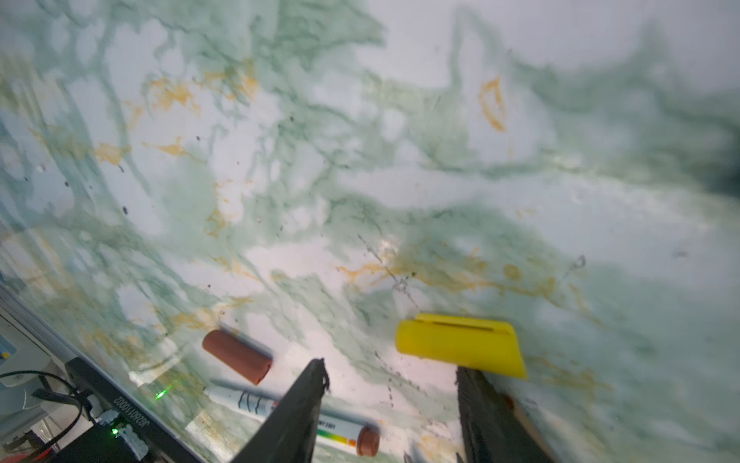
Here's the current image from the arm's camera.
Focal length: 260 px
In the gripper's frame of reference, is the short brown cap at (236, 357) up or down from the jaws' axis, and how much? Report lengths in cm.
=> down 3.5
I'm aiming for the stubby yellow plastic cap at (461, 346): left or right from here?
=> right
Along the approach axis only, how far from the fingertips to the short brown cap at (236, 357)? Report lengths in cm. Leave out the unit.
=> 3.3
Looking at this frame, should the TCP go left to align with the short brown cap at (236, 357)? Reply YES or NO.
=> YES
